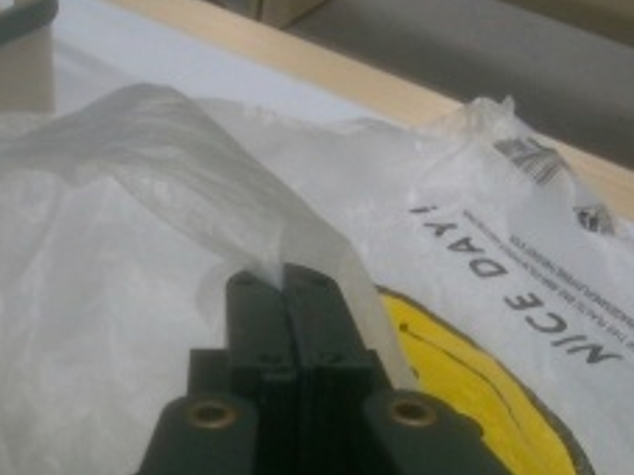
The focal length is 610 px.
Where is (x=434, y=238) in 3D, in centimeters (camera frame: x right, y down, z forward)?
(6.4, 0.1, 35.6)

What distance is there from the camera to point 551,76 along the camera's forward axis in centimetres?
212.4

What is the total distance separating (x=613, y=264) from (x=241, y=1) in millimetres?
1971

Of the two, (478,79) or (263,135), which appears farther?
(478,79)

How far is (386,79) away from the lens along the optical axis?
52.9 cm

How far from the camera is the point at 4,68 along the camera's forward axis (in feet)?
1.01

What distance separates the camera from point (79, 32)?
469 millimetres

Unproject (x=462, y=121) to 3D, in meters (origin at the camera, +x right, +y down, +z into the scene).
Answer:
(0.089, -0.072, 0.405)

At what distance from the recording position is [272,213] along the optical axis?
14.4 cm

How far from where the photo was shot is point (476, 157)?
38.2 cm

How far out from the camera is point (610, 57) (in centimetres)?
229.3

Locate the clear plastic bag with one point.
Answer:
(51,219)

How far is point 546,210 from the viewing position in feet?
1.12

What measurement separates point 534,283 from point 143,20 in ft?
1.19

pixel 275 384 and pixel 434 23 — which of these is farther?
pixel 434 23

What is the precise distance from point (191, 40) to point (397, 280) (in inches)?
10.72

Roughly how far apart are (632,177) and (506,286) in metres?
0.21

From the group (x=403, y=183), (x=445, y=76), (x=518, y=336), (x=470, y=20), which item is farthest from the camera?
(x=470, y=20)
